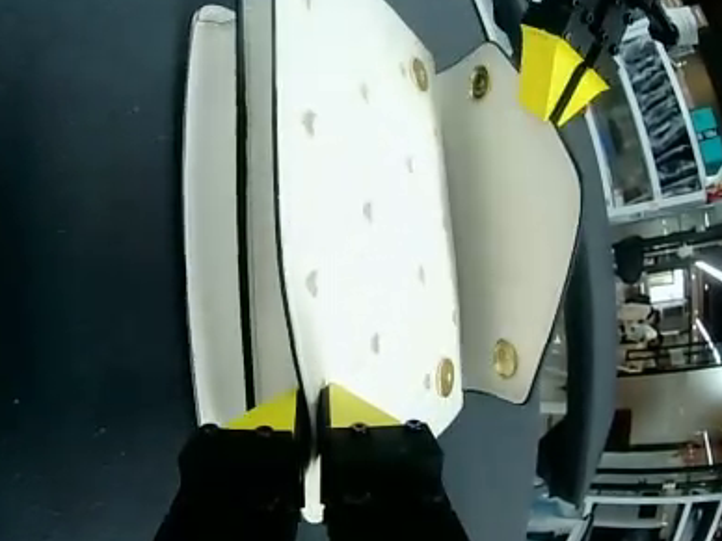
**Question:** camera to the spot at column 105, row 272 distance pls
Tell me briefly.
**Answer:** Depth: 4.4 inches.

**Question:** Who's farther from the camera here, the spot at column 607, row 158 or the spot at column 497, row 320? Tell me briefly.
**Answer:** The spot at column 607, row 158, by depth.

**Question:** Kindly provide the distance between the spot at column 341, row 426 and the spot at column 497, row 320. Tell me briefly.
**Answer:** Around 4.8 inches, point to point.

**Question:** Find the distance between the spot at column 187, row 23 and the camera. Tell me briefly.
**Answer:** Looks like 5.5 inches.

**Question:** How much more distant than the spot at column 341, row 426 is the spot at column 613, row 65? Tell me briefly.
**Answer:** About 2.1 inches.

